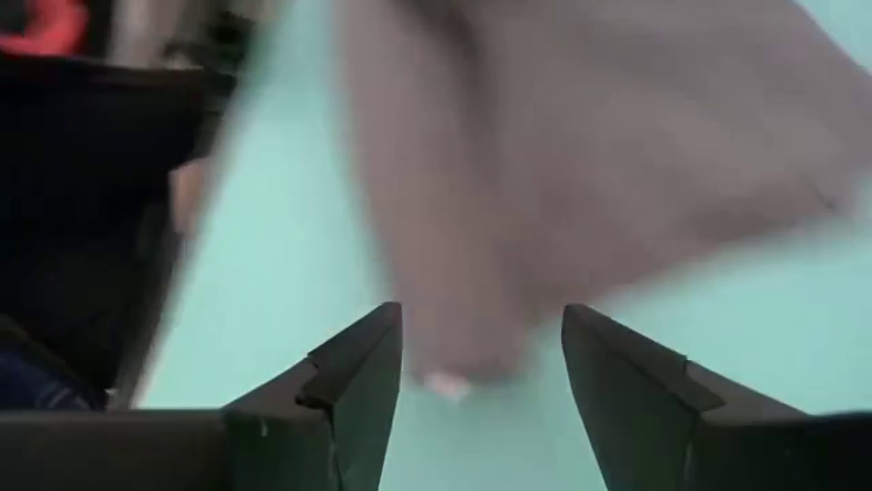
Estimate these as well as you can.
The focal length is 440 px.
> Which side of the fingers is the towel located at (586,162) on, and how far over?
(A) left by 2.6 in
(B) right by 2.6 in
(B)
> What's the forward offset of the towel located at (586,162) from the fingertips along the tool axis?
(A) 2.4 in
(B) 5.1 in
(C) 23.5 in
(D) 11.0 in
(B)
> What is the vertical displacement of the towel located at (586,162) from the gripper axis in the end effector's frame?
up by 0.7 in
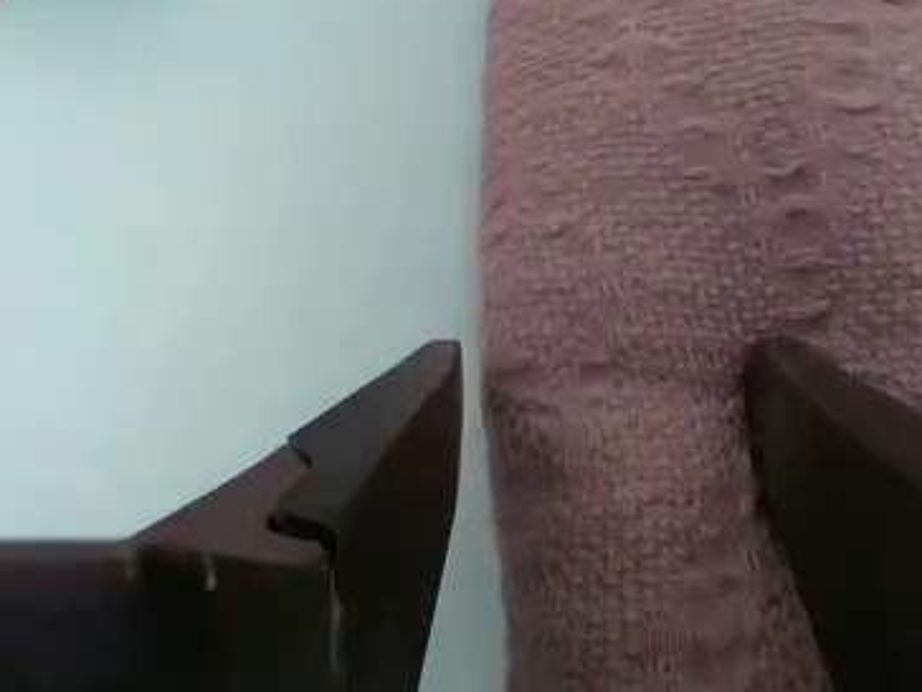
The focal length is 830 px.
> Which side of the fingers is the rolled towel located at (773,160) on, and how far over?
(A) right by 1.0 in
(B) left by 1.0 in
(A)
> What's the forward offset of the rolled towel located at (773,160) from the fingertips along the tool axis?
0.6 in
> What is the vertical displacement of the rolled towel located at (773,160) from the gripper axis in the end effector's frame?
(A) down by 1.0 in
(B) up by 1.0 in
(B)
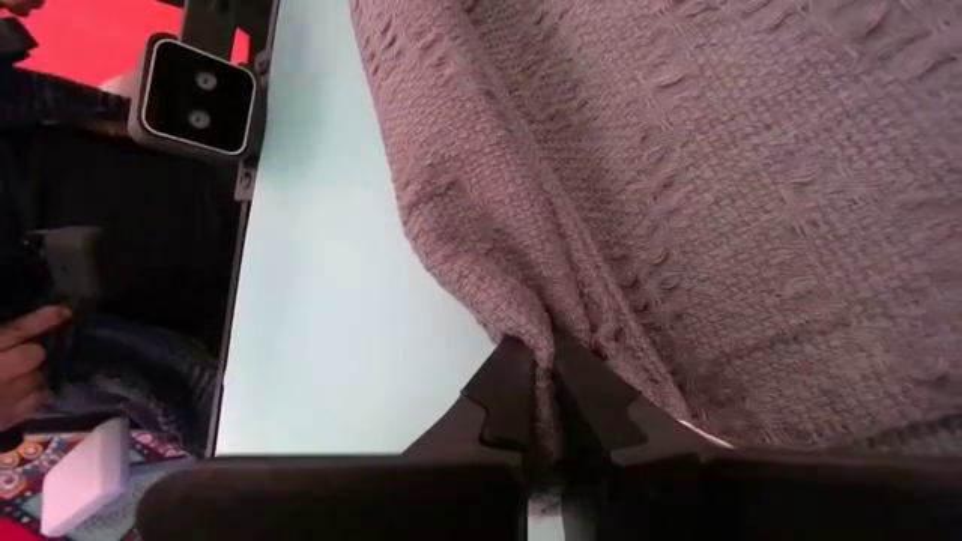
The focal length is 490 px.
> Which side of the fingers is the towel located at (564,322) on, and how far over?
right by 0.3 in
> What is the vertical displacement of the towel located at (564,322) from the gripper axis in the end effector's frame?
up by 0.3 in
